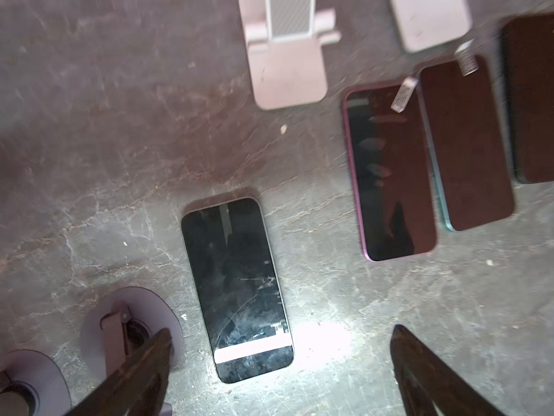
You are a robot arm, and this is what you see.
What's the camera's distance to the phone stand at 287,70?
(A) 21 cm (B) 53 cm (C) 33 cm (D) 13 cm
-> A
Can u tell how long the dark phone at 472,179 is
(A) 30 cm (B) 14 cm
-> B
